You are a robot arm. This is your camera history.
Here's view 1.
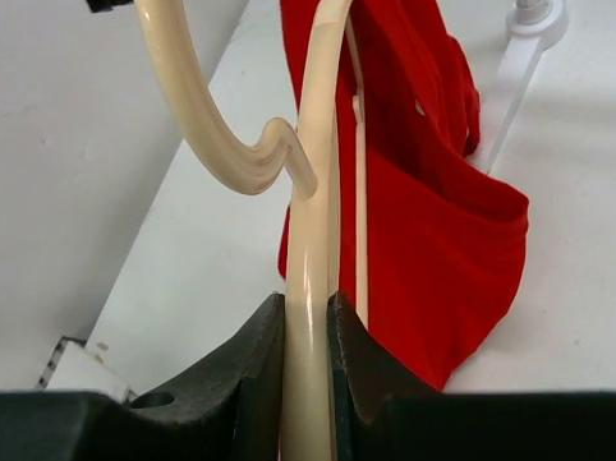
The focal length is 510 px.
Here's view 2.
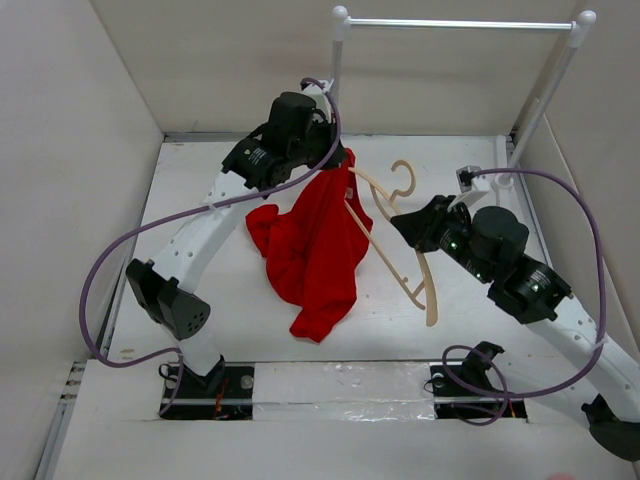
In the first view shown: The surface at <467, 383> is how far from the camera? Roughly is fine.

~43 cm.

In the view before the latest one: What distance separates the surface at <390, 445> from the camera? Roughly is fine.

~3 cm.

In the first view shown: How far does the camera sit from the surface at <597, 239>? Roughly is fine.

~41 cm.

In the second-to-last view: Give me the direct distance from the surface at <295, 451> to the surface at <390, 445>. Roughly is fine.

~8 cm.

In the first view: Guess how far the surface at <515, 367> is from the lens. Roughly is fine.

~41 cm.

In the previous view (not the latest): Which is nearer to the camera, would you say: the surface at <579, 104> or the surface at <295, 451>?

The surface at <295, 451>.

